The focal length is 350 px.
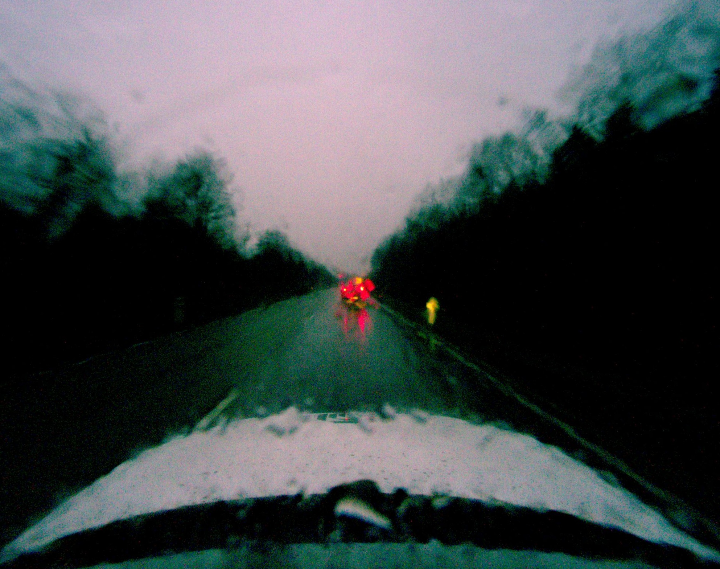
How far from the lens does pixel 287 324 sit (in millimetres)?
12786

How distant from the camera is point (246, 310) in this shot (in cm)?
1921

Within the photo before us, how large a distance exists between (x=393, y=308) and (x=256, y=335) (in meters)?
10.9

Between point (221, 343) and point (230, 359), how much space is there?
6.15 feet

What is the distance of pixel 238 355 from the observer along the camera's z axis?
7251mm

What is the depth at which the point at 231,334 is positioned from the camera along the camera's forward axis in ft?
34.6

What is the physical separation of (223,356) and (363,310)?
16.0 m

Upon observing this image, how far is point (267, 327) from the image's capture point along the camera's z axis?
12.1m

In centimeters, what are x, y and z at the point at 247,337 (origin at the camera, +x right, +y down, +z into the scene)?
(-327, 151, 1002)

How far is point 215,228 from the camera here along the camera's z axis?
99.6 feet

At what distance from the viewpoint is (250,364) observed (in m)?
6.66

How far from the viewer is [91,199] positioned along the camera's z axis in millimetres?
14932

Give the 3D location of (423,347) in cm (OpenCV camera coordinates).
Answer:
(231, 227, 1307)

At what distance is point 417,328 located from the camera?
11517 millimetres

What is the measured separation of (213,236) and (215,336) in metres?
18.9

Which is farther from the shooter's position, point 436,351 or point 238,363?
point 436,351

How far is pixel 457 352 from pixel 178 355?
19.9 ft

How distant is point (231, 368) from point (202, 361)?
992 millimetres

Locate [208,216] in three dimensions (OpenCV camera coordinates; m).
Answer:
(-14.97, -6.65, 33.88)
